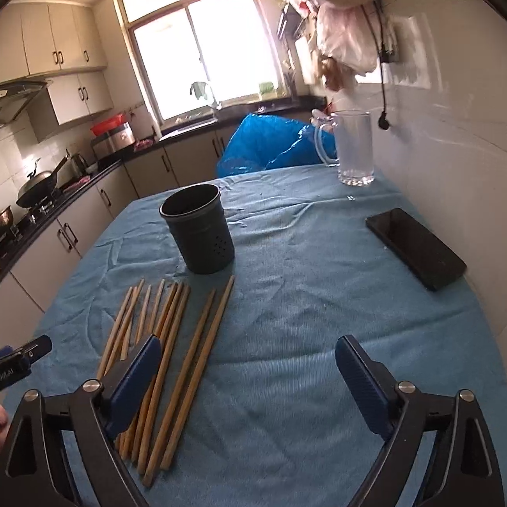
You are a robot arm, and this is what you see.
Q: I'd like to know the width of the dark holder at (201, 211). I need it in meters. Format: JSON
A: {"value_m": 0.070}
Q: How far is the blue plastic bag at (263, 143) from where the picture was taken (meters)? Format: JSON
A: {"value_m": 0.765}
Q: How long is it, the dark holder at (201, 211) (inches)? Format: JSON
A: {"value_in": 4.9}
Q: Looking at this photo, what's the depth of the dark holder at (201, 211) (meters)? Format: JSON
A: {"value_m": 0.265}
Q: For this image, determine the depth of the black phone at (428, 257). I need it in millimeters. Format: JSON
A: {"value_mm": 242}
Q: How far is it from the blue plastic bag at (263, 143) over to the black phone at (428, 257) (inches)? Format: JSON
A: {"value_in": 27.6}
